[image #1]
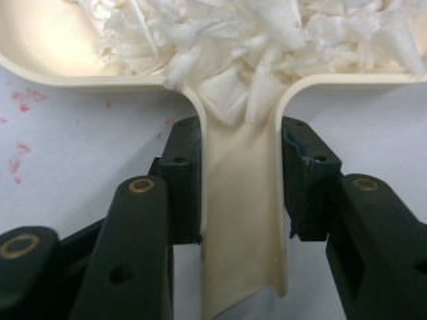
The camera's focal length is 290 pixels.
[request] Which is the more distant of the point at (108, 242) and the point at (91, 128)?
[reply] point at (91, 128)
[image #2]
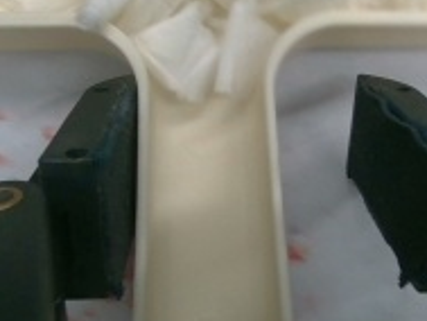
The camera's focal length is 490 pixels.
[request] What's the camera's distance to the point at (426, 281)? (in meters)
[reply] 0.079
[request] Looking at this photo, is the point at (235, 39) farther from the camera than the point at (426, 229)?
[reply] yes
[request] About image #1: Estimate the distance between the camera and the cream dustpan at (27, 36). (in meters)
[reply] 0.105
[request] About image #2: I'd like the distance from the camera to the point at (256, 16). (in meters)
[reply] 0.097
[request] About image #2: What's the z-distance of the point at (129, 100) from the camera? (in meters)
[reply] 0.088
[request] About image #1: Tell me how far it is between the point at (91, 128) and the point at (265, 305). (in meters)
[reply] 0.093
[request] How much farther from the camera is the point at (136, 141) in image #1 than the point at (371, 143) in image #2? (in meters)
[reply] 0.021
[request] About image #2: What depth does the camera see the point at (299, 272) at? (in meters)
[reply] 0.107
